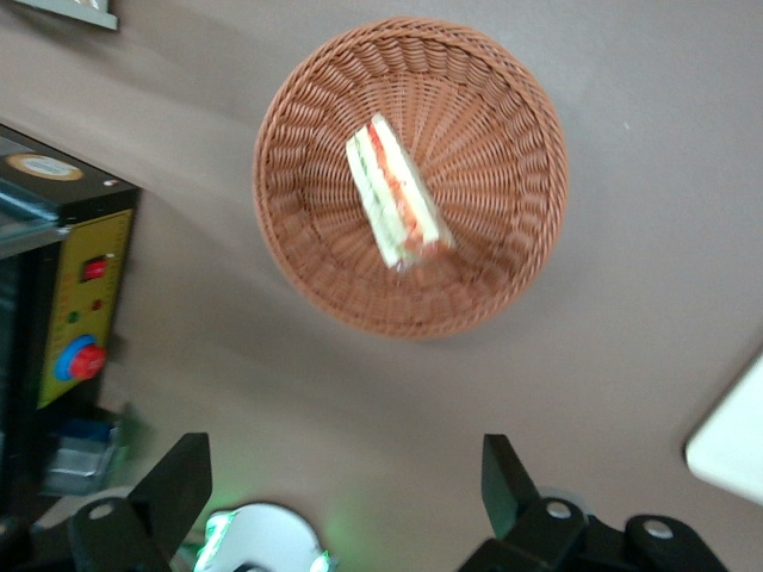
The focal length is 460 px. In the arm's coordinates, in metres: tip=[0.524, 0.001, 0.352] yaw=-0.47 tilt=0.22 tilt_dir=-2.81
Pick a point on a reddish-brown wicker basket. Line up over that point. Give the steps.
Reddish-brown wicker basket: at (475, 122)
Spot straight below the gripper: (411, 266)
Offset right in the image ≈ 0.049 m
Offset up in the image ≈ 0.113 m
Image right, in the arm's axes = (cos(yaw), sin(yaw)) = (cos(-0.47), sin(-0.47)) = (0.892, -0.453)
Image up, in the arm's axes = (-sin(yaw), cos(yaw)) = (0.453, 0.892)
Move = offset right × image right + offset up × image up = 0.049 × (0.892, -0.453) + 0.113 × (0.453, 0.892) = (0.095, 0.079) m
Goal = tip + move = (0.524, 0.001) + (0.095, 0.079) = (0.619, 0.080) m
Length of the move = √(0.095² + 0.079²) = 0.124 m
Lined up to begin with (within 0.02 m)? 0.124 ≥ 0.02, so no
